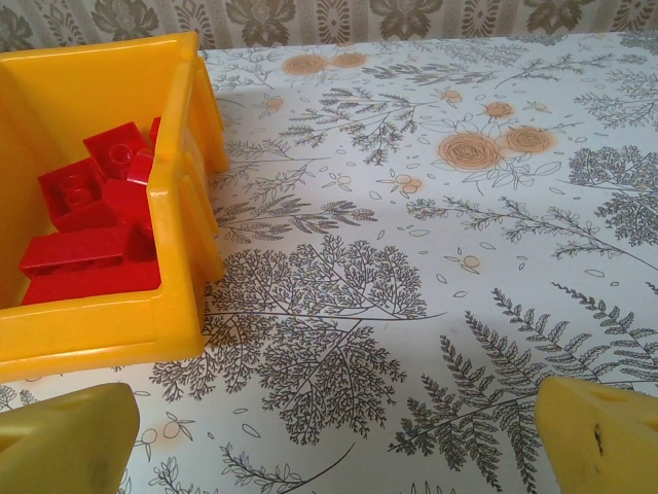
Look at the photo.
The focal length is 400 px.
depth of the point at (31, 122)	23.7 centimetres
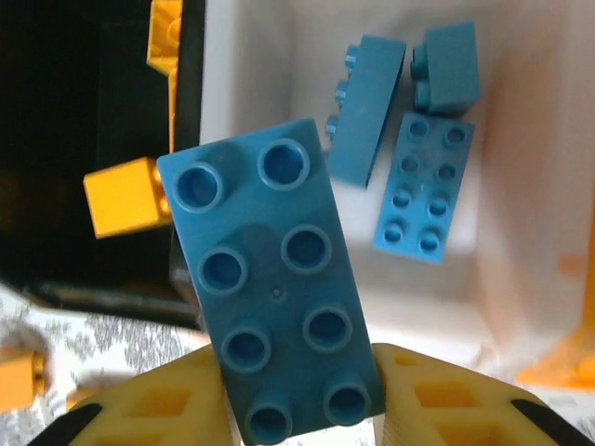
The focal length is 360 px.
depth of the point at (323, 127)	19.1 centimetres
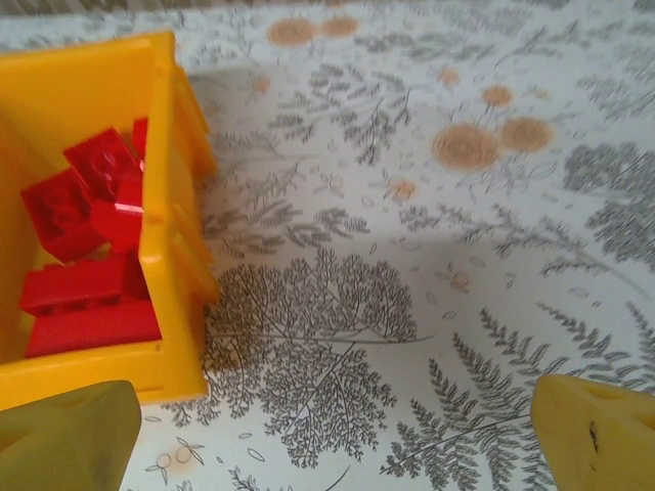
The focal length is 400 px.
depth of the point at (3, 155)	22.1 centimetres
